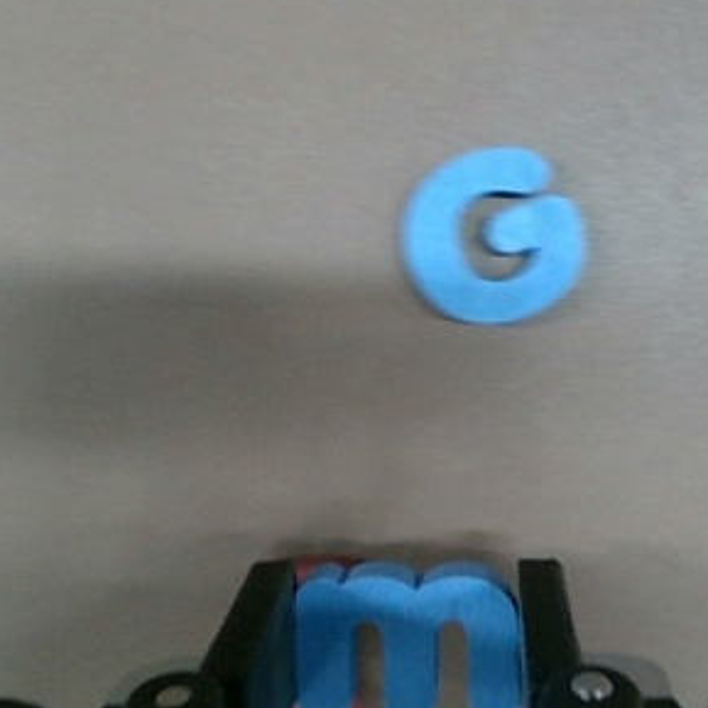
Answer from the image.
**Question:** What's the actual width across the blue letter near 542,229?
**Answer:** Somewhere near 3.1 cm.

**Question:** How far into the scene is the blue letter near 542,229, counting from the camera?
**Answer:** I'd say 17.0 cm.

